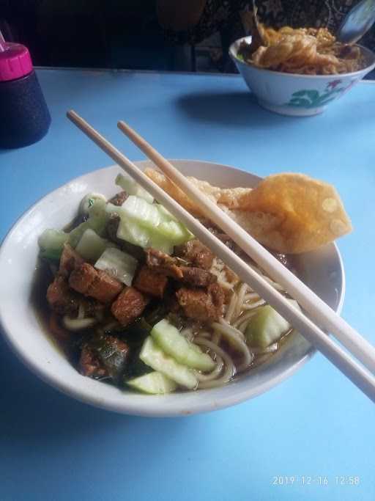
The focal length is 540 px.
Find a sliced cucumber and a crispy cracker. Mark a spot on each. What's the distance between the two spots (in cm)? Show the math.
Sliced cucumber: pixel (180, 347), depth ≈ 26.7 cm
Crispy cracker: pixel (275, 210), depth ≈ 31.8 cm
Difference across the image ≈ 9.0 cm
Depth difference = 31.8 − 26.7 = 5.1 cm
Straight-line distance = √(difference across the image² + depth difference²) = √(9.0² + 5.1²) = 10.3 cm
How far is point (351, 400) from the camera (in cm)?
27.6
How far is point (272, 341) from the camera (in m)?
0.284
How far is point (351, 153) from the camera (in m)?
0.452
